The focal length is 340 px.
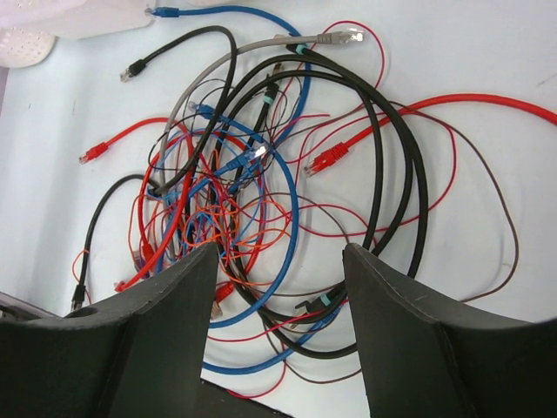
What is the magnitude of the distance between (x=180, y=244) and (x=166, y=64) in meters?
0.237

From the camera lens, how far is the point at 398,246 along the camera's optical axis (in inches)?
10.96

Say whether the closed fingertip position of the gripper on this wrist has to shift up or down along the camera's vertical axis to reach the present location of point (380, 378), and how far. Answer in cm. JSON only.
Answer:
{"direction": "down", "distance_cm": 2.9}

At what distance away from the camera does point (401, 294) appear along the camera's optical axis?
86mm

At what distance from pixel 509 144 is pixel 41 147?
2.136 ft

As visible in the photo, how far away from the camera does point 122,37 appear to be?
48.7cm

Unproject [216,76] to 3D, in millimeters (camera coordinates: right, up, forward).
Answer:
(-77, 157, 394)

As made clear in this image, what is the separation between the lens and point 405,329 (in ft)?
0.244

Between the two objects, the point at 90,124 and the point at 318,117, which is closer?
the point at 318,117

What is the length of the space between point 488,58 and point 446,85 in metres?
0.035

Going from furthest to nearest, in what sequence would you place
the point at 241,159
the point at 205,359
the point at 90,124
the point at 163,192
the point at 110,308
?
1. the point at 90,124
2. the point at 163,192
3. the point at 205,359
4. the point at 241,159
5. the point at 110,308

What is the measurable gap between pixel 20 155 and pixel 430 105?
25.96 inches

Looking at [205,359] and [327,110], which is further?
[205,359]

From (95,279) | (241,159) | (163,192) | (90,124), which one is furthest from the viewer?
(90,124)

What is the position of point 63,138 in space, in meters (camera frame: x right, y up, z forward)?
(-0.344, 0.114, 0.530)

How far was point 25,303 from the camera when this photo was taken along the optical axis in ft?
1.734

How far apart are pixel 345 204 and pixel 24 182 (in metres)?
0.563

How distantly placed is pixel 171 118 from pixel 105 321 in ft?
1.175

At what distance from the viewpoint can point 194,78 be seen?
1.344 feet

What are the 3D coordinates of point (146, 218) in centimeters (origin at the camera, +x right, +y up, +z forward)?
(-16.8, -0.8, 42.0)

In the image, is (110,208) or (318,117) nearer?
(318,117)

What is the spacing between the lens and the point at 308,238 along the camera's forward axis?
1.038ft

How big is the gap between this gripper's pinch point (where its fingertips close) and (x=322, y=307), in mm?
159

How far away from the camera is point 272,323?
0.314 meters

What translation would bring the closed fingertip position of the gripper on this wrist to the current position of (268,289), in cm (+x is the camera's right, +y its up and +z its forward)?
(-1.1, -5.3, 15.3)

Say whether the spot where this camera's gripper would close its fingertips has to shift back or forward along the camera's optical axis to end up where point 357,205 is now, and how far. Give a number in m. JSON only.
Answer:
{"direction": "forward", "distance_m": 0.149}

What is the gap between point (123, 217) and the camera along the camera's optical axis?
0.443 metres
